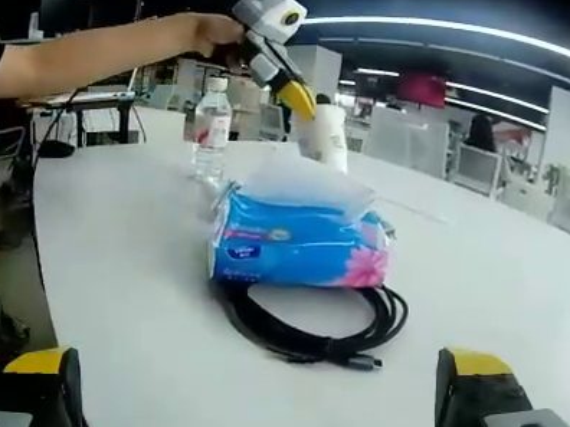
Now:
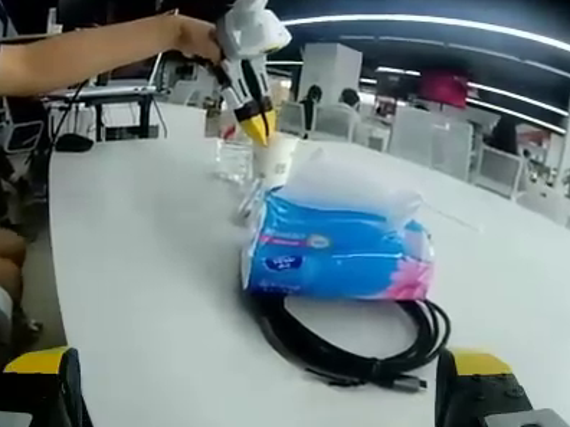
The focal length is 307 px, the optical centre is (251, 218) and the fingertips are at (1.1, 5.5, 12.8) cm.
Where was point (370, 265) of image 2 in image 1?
[325, 253]
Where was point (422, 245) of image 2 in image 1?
[378, 235]
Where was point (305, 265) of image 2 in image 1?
[264, 254]
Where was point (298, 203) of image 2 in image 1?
[259, 200]
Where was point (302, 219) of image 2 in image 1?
[264, 214]
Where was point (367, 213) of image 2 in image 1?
[325, 207]
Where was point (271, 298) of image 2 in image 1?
[236, 286]
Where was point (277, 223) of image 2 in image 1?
[240, 218]
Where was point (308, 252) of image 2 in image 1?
[268, 243]
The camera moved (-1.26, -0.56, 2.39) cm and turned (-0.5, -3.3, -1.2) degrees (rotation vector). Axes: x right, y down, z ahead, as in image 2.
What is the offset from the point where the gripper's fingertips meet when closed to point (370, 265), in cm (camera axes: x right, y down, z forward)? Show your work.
Same point in image 1: (325, 253)
Lens distortion: too large to triangulate
Depth by eye ≈ 19.4 cm
Right of the camera ≈ 8.1 cm
Down from the camera ≈ 3.2 cm
From the fingertips = (right, down, depth) - fingertips = (8.1, 3.2, 19.4) - (1.1, 5.5, 12.8) = (7.0, -2.3, 6.6) cm
If I closed now, would that point be between the fingertips? no
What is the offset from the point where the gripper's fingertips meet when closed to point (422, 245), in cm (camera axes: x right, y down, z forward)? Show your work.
Same point in image 1: (378, 235)
Lens distortion: too large to triangulate
Depth by eye ≈ 20.7 cm
Right of the camera ≈ 13.1 cm
Down from the camera ≈ 2.0 cm
From the fingertips = (right, down, depth) - fingertips = (13.1, 2.0, 20.7) - (1.1, 5.5, 12.8) = (12.0, -3.5, 7.9) cm
If I closed now, would that point be between the fingertips? no
